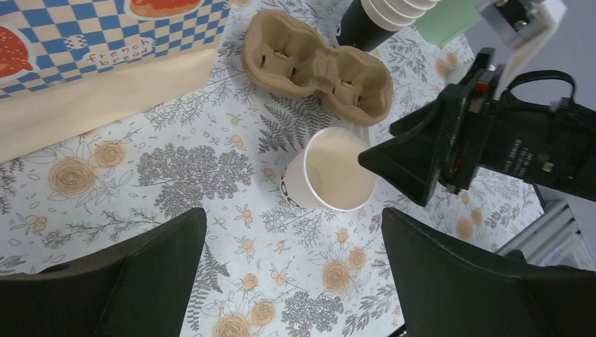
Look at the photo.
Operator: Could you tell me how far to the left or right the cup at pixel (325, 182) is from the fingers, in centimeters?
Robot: From here, 3.5 centimeters to the right.
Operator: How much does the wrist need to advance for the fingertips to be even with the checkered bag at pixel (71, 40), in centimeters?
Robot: About 11.0 centimeters, forward only.
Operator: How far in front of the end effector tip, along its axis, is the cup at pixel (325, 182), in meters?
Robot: Approximately 0.155 meters.
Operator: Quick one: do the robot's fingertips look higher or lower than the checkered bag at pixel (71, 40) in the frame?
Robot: In the frame, the robot's fingertips appear lower than the checkered bag at pixel (71, 40).
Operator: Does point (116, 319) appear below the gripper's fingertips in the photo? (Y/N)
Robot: Y.
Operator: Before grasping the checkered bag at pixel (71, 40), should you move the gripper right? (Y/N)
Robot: N.
